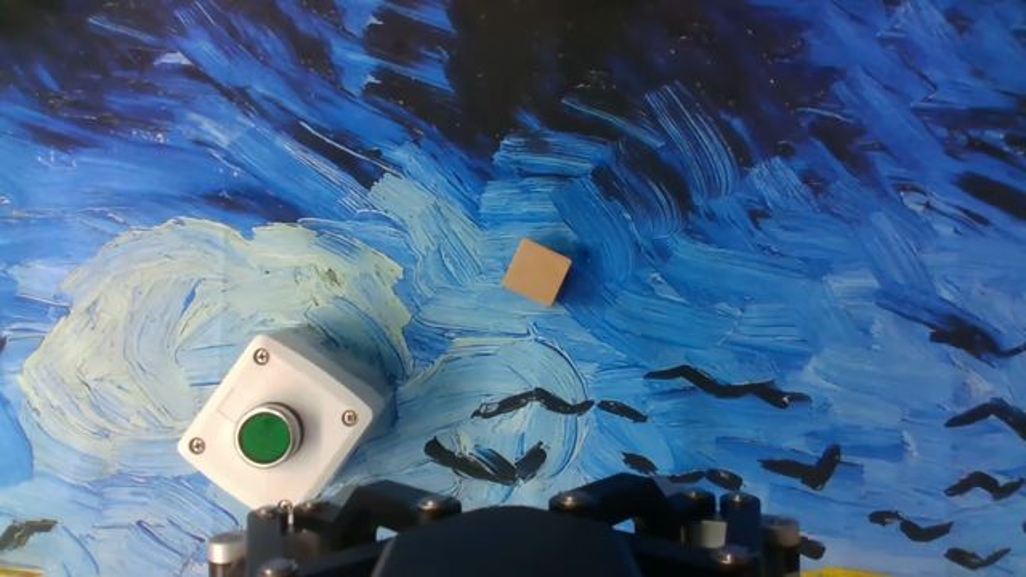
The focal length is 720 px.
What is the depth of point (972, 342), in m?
0.431
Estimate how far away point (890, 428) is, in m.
0.430
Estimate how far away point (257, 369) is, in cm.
35.0
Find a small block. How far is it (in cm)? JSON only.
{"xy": [539, 266], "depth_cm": 39.8}
